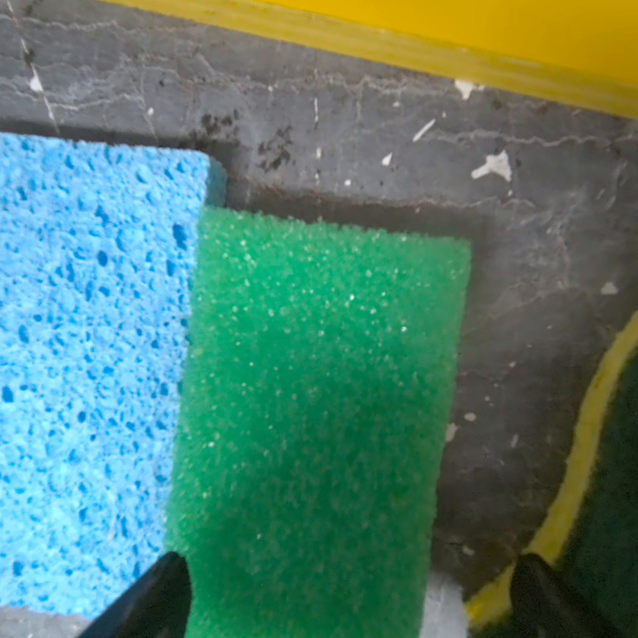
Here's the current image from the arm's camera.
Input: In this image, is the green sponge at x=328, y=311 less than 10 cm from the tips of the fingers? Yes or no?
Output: Yes
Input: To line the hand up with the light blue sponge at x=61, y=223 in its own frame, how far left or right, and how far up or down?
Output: Go 7.5 cm to the left and 6.7 cm up.
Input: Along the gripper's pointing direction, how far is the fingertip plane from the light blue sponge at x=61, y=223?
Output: Close to 4.6 cm.
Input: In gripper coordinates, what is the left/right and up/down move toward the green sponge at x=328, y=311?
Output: Aligning the claw with the green sponge at x=328, y=311 in the gripper's frame takes 0.5 cm to the left and 5.1 cm up.
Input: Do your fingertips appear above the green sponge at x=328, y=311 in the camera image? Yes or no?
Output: No.
